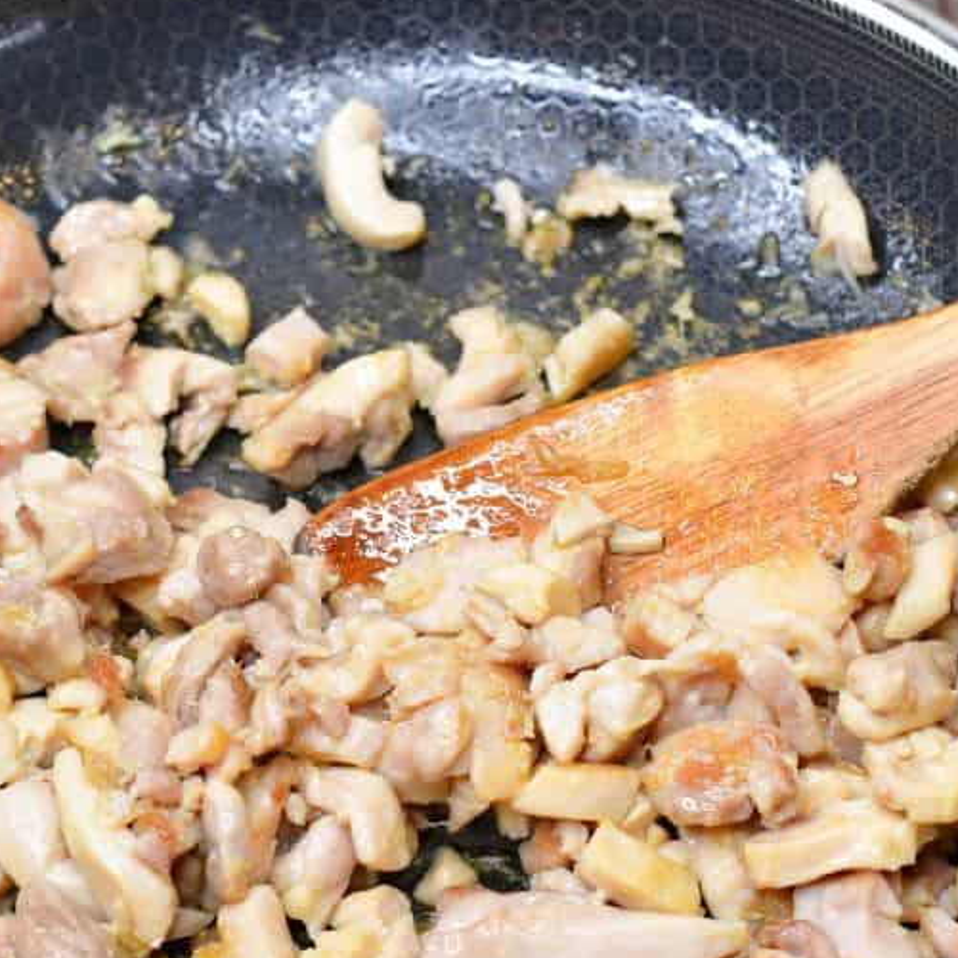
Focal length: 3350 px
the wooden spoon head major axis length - 10.3 centimetres
